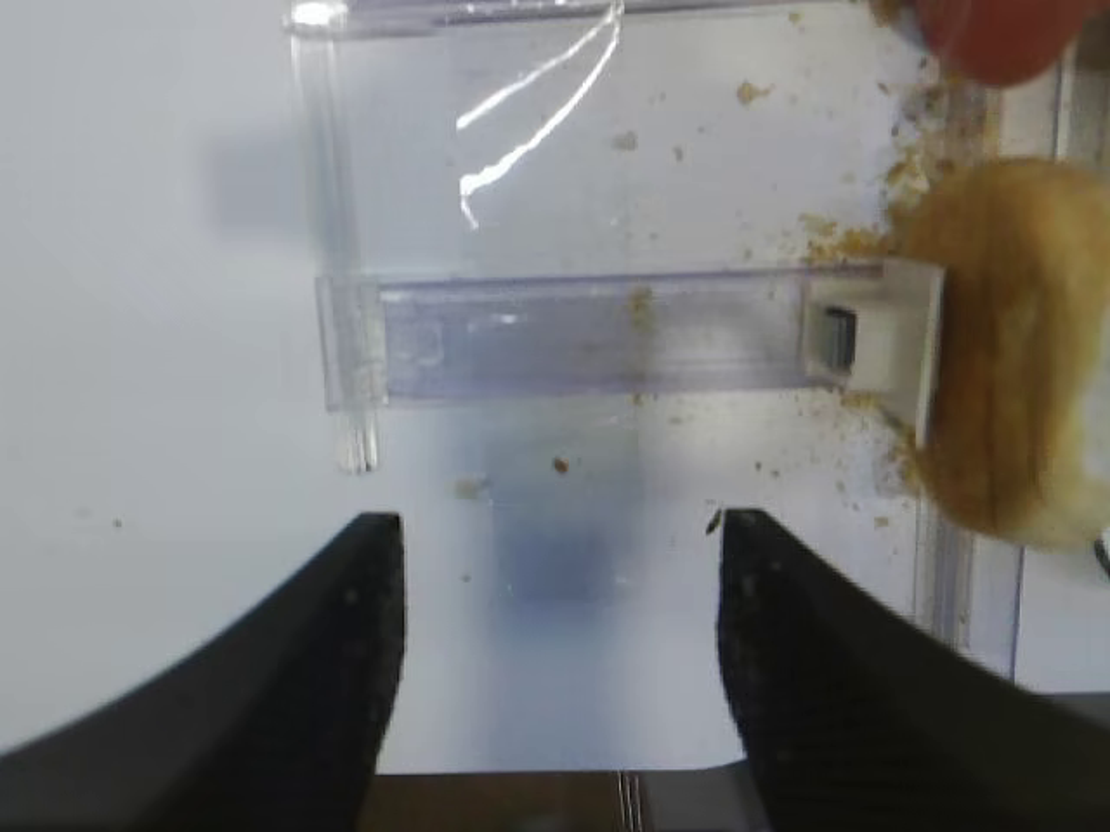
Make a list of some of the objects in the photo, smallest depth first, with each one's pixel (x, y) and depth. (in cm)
brown bread roll: [1017, 449]; 16.3 cm
red round object: [989, 42]; 16.8 cm
clear plastic drawer: [517, 205]; 23.1 cm

